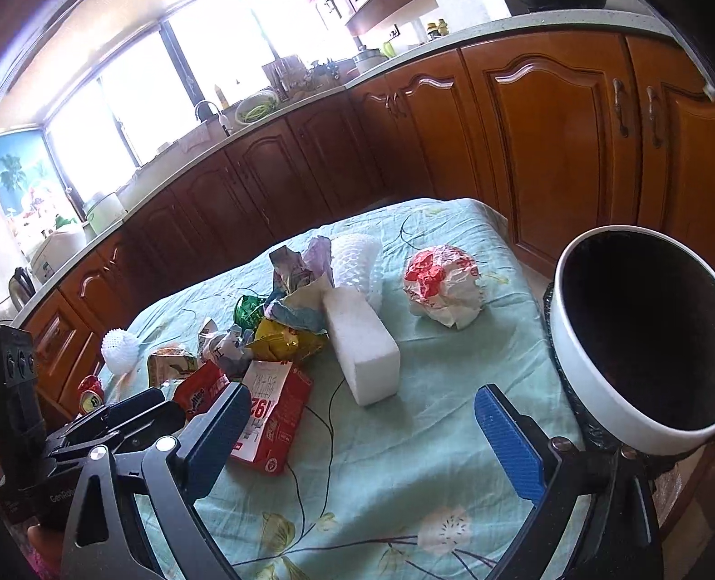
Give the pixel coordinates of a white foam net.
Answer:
(120, 350)

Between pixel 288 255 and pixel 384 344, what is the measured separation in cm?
10.0

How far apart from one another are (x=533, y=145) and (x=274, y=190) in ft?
4.054

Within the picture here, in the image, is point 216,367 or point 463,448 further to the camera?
point 216,367

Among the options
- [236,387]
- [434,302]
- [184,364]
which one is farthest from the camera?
[184,364]

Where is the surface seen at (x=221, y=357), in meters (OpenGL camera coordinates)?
(-0.112, -0.054, -0.206)

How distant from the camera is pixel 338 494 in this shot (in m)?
0.137

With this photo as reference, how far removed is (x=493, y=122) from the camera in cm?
57.8

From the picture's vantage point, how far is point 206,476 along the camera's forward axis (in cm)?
6.4

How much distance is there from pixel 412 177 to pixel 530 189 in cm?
68.4

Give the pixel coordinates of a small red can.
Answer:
(90,396)

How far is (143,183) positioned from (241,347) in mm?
2050

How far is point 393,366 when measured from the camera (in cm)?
16.4

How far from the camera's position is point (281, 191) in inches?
54.82

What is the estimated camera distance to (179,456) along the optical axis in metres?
0.060

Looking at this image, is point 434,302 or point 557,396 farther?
point 434,302

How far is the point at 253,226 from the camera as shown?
4.701 feet

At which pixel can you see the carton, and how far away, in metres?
[269,421], 0.169 metres

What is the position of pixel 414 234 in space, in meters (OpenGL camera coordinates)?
(0.069, 0.068, -0.331)

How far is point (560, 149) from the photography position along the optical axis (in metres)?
0.437
